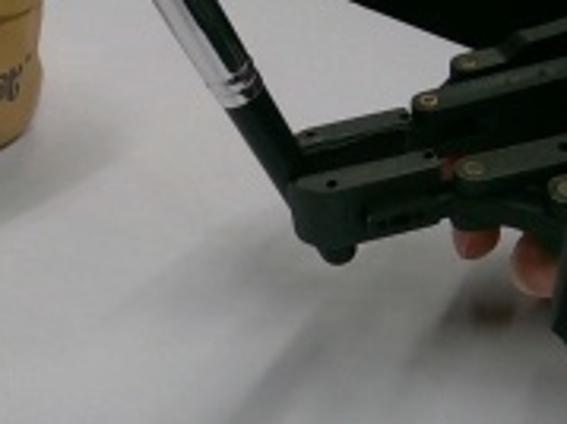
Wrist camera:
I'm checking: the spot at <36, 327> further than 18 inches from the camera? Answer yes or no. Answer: no
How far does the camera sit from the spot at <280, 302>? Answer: 9.4 inches
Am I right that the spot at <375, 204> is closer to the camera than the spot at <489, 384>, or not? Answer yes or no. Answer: yes
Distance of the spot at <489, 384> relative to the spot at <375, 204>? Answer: 3.4 inches
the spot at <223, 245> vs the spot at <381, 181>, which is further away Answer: the spot at <223, 245>
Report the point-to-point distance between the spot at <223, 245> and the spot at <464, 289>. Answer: 3.6 inches
